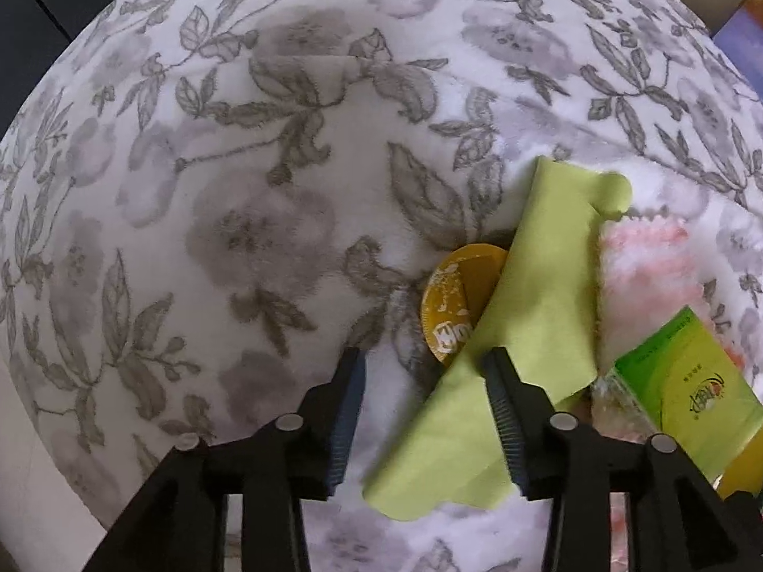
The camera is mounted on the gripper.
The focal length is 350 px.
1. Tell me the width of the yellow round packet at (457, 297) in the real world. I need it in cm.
2.3
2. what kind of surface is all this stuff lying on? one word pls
Fabric
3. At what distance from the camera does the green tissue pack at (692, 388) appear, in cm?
9.0
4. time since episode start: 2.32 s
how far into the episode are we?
2.32 s
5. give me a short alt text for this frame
A black two-fingered gripper hovers above a green cloth and other small items on a patterned fabric.
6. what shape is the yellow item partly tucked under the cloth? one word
Round
